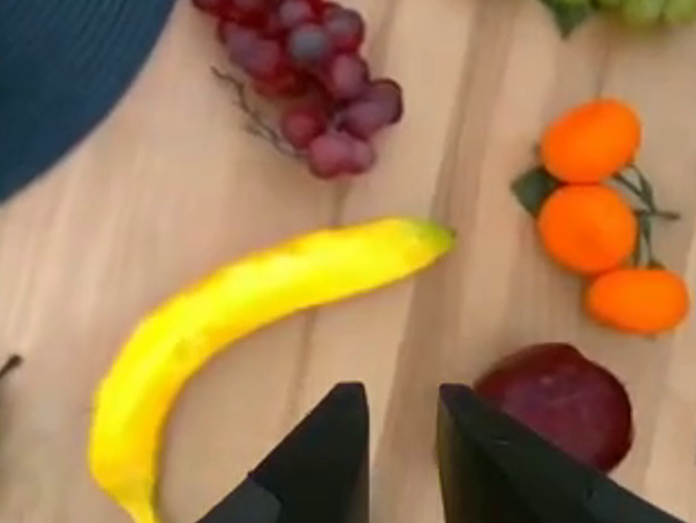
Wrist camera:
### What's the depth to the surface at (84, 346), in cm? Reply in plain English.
The surface at (84, 346) has a depth from the camera of 32.1 centimeters.

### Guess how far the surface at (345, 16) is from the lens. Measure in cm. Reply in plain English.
In camera coordinates, the surface at (345, 16) has a depth of 30.3 centimeters.

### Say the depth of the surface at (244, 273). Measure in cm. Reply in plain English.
The camera sees the surface at (244, 273) at a depth of 30.5 centimeters.

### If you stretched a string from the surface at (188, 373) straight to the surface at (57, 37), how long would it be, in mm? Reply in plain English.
distance from the surface at (188, 373) to the surface at (57, 37) is roughly 162 millimeters

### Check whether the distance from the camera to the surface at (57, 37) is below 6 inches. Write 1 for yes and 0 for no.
0

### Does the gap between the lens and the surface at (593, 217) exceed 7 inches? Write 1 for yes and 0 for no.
1

